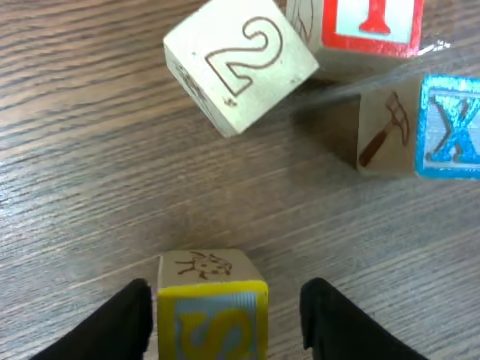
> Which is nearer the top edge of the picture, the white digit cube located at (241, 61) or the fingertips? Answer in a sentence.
The white digit cube located at (241, 61) is nearer the top of the picture than the fingertips.
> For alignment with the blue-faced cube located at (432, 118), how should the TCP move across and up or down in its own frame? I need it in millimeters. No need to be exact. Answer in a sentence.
Move the gripper 58 mm right and 48 mm up.
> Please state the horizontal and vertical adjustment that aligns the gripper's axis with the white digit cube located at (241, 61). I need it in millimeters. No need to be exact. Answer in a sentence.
Move 3 mm right and 63 mm up.
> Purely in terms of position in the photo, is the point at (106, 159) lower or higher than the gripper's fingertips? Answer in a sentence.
In the photo, the point at (106, 159) appears higher than the gripper's fingertips.
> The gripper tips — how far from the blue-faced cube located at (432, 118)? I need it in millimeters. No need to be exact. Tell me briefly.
78 mm.
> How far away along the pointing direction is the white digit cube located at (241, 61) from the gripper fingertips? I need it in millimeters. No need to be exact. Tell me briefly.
About 16 mm, forward only.
